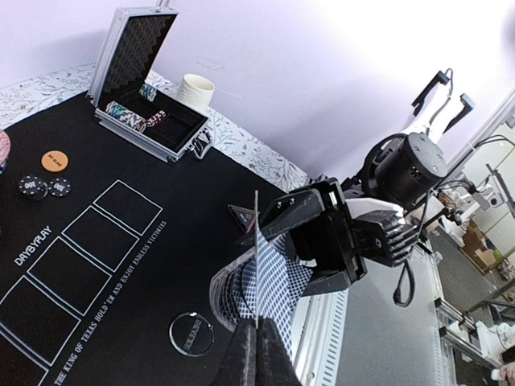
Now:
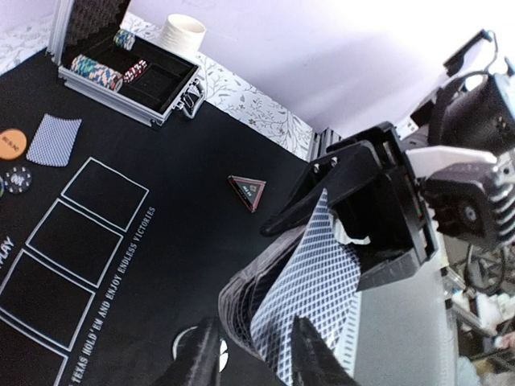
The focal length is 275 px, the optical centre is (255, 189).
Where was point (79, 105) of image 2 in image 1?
[110, 140]
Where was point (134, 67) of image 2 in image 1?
[155, 116]
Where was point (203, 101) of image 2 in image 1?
[211, 147]
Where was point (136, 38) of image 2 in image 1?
[157, 92]
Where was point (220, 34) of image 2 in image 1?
[228, 92]
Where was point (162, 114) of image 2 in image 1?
[176, 153]
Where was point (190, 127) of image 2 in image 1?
[199, 166]
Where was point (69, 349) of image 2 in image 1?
[83, 314]
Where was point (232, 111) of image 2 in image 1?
[235, 156]
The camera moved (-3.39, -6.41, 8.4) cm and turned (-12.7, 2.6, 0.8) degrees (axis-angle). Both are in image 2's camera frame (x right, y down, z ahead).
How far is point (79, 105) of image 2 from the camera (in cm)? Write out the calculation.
Match in image 1: (110, 140)
Lens distortion: too large to triangulate
Depth ≈ 35.2 cm
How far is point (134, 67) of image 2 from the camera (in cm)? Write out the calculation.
Match in image 1: (155, 116)
Lens distortion: too large to triangulate
Depth ≈ 43.7 cm
